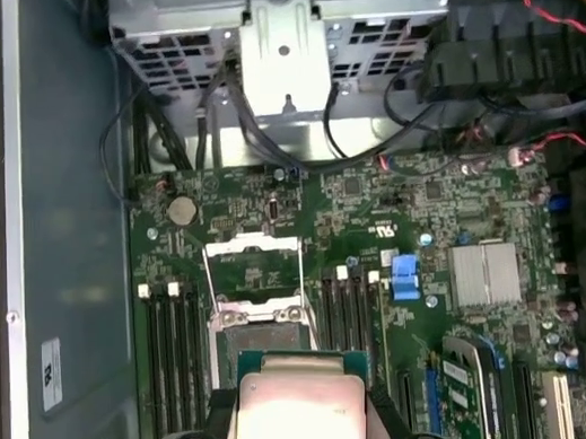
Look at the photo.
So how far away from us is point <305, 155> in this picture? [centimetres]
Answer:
Approximately 34.3 centimetres.
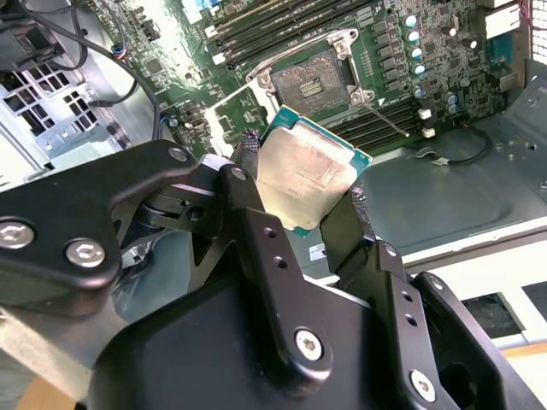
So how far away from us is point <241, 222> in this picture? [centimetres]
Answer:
Approximately 8.7 centimetres.
